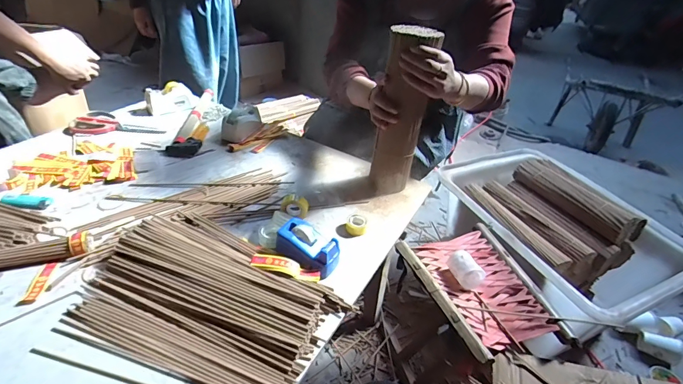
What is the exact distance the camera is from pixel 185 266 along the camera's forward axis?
1.806ft

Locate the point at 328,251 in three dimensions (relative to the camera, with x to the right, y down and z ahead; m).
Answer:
(-0.019, 0.091, 0.574)

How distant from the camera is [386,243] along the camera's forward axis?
0.66 metres

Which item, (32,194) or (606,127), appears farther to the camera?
(606,127)

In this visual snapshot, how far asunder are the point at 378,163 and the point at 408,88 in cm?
15.7

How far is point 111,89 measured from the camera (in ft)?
6.67

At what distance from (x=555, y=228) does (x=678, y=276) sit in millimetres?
259

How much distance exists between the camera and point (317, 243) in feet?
1.95

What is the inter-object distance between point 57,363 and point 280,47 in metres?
1.90

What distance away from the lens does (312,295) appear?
1.723ft

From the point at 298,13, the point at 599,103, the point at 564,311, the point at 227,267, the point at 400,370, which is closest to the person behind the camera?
the point at 227,267

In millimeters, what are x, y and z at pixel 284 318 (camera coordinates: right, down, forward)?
(-76, 168, 496)

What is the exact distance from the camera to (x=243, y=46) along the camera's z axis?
2.04 meters

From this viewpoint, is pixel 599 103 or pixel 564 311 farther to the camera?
pixel 599 103

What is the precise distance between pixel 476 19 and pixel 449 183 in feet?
1.39

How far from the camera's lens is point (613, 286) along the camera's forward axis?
101.7 centimetres

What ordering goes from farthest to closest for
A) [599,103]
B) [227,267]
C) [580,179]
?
1. [599,103]
2. [580,179]
3. [227,267]

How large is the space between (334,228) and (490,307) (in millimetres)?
354

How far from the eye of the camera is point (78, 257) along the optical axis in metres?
0.56

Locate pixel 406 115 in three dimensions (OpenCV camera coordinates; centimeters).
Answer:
(11.9, -13.9, 68.4)

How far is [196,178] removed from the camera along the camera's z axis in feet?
2.47

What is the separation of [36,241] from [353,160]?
1.941ft

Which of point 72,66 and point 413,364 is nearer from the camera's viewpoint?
point 413,364
